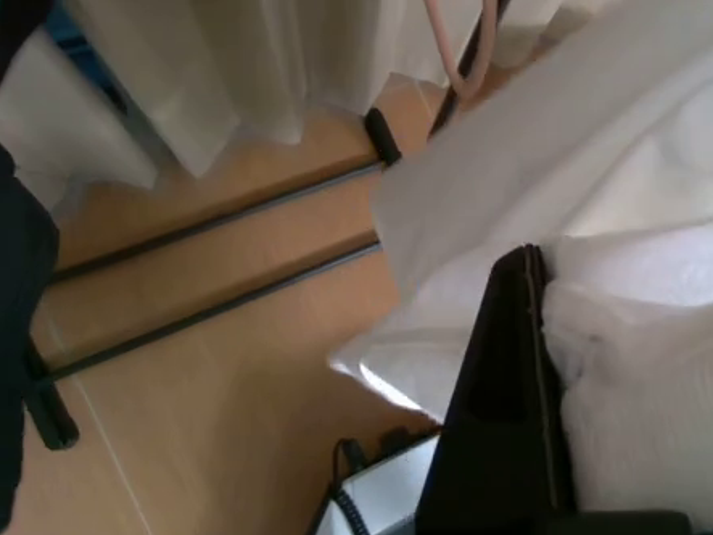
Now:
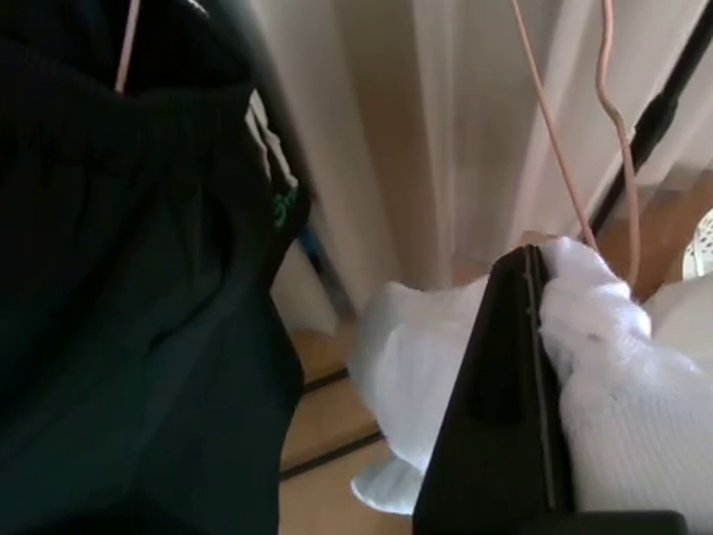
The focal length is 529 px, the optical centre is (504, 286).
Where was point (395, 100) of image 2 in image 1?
out of view
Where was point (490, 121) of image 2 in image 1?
out of view
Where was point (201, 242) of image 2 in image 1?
out of view
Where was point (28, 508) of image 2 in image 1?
out of view
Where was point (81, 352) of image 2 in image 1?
out of view
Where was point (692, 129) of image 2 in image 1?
out of view
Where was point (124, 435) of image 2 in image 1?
out of view
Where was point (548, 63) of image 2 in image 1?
out of view
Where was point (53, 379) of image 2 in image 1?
out of view
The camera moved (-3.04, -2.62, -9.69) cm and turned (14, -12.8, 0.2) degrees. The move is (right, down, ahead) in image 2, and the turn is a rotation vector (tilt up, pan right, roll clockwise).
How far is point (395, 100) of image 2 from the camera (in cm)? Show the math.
In image 1: out of view, so can't triangulate
Depth ≈ 69.9 cm
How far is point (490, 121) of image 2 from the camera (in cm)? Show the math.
In image 1: out of view, so can't triangulate
Depth ≈ 86.4 cm
